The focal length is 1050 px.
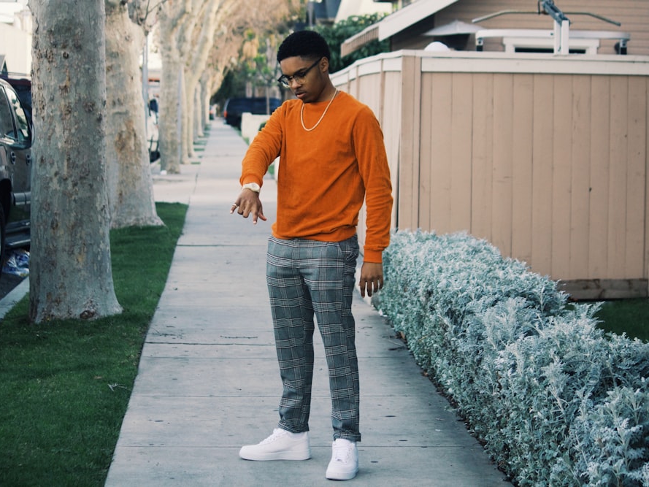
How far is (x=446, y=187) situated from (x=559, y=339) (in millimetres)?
4587

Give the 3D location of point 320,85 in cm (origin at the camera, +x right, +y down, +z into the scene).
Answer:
(-2, -66, 437)

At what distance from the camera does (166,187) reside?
20971 mm

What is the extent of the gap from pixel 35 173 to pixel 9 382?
2035mm

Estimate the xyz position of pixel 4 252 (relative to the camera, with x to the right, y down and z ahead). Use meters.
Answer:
(-3.07, 0.08, 10.00)

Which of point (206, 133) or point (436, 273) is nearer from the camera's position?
point (436, 273)

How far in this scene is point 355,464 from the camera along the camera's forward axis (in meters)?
4.58

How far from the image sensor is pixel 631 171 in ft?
30.0

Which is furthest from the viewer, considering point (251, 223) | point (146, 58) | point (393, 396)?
point (146, 58)

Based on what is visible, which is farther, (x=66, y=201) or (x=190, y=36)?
(x=190, y=36)

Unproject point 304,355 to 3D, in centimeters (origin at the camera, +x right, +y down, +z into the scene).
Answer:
(-9, 50, 467)

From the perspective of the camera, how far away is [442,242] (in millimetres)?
7641

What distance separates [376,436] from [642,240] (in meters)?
4.86

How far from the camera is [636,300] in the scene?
935 centimetres

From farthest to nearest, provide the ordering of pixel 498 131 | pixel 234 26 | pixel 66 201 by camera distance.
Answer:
pixel 234 26 > pixel 498 131 > pixel 66 201

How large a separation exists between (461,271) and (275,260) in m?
2.03

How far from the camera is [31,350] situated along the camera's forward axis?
684cm

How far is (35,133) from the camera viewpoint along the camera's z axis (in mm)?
7559

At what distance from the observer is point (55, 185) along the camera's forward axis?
24.4 ft

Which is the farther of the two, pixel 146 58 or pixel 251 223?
pixel 146 58

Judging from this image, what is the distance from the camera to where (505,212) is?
9046 millimetres

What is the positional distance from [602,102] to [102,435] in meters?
5.66

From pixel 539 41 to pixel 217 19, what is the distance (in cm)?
2274
